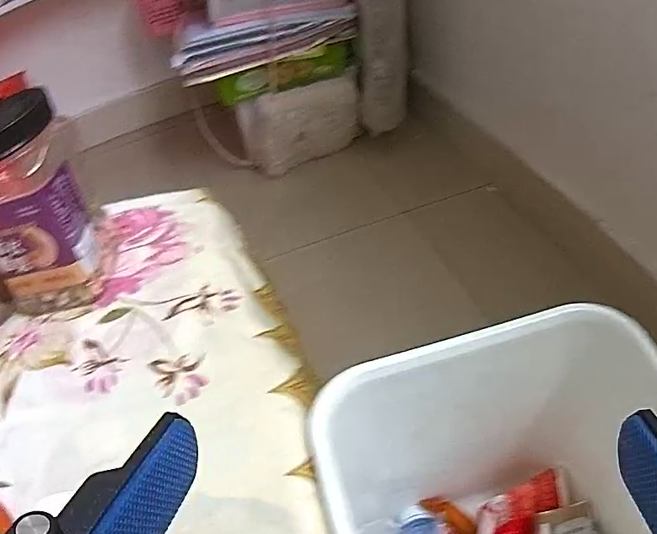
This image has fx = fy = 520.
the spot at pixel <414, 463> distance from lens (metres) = 0.408
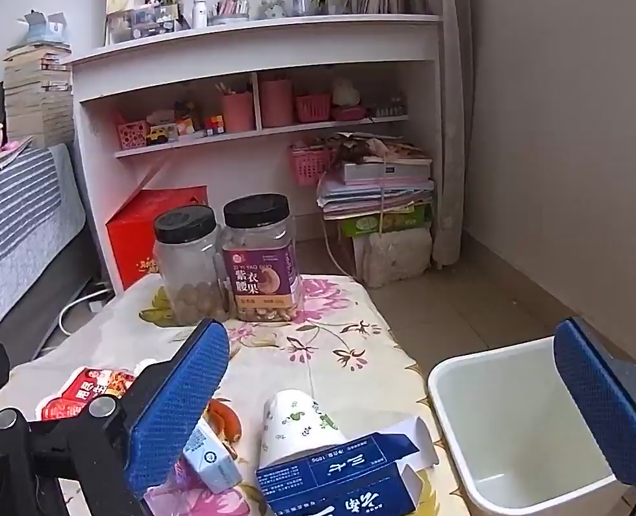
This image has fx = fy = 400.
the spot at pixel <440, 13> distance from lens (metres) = 0.845
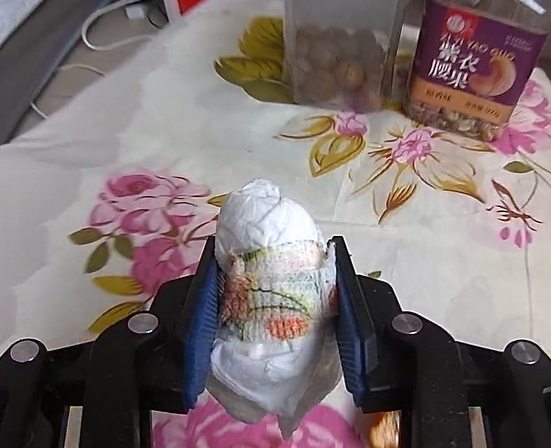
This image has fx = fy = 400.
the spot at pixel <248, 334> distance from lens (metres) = 0.096
